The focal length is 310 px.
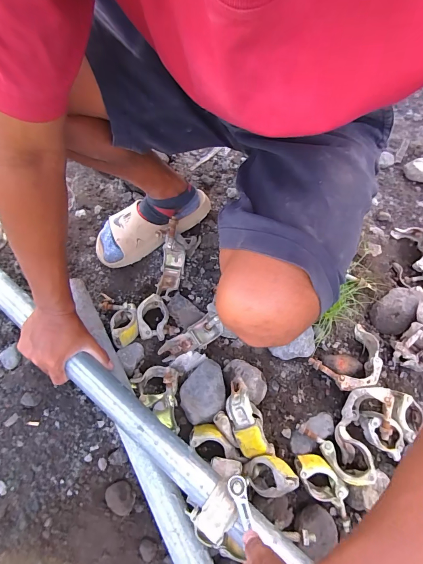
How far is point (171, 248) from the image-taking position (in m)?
0.630

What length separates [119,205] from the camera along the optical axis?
75.9 centimetres

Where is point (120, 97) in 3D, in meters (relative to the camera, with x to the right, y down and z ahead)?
(-0.112, -0.228, 0.386)

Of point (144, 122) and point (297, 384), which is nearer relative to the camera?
point (144, 122)

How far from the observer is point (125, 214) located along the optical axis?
679 mm

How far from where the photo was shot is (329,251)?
0.330 metres

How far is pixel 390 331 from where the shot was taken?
635 millimetres

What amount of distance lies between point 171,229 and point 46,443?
434 millimetres

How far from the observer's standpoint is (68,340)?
1.594 feet

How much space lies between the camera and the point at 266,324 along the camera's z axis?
0.322 m

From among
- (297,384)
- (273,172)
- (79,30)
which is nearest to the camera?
(79,30)

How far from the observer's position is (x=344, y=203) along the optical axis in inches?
13.63

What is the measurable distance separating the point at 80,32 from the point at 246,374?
519 millimetres

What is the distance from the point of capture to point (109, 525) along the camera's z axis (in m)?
0.483

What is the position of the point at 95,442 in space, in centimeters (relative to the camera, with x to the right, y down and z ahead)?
(-19.7, 27.2, 53.0)

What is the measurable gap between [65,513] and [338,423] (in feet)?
1.520

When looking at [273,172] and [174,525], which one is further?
[174,525]

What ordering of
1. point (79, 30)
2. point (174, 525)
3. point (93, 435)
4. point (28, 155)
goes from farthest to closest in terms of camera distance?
point (93, 435) > point (174, 525) > point (28, 155) > point (79, 30)

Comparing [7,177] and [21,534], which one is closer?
[7,177]

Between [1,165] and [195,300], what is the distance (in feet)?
1.390

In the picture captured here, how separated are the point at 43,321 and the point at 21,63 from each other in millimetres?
351

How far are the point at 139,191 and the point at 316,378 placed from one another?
58.1 centimetres

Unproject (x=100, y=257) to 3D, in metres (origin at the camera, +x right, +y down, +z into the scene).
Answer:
(-0.239, -0.054, 0.674)
